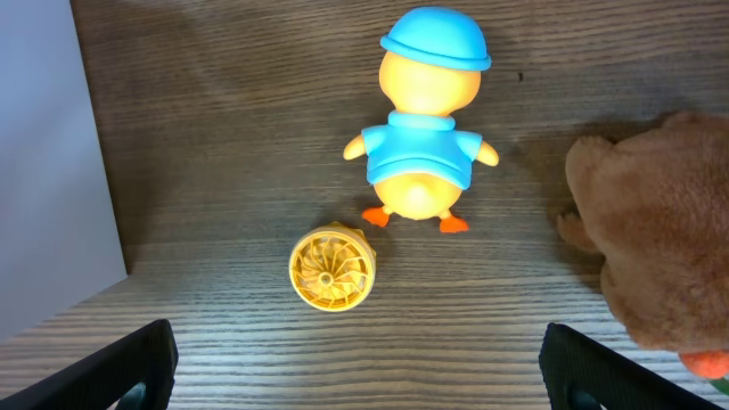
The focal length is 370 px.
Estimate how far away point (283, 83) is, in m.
0.22
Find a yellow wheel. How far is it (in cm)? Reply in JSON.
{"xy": [332, 270], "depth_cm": 21.6}
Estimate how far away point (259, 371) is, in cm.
26.3
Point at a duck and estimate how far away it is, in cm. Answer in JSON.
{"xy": [422, 149], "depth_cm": 17.8}
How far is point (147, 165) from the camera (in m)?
0.24
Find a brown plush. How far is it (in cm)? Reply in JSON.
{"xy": [661, 240], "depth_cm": 14.9}
